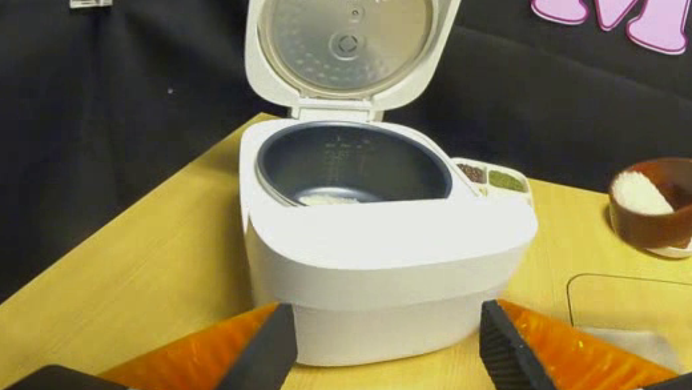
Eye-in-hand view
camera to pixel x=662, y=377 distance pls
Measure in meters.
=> Roughly 0.081 m from the viewpoint.
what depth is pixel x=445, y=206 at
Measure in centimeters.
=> I'd say 31.7 cm.
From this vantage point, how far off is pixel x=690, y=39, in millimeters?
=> Approximately 587 mm.
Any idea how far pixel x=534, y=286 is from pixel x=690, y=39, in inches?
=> Just about 25.5 in.
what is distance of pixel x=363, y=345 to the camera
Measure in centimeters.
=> Close to 33.9 cm.
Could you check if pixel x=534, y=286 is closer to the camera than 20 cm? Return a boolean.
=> False
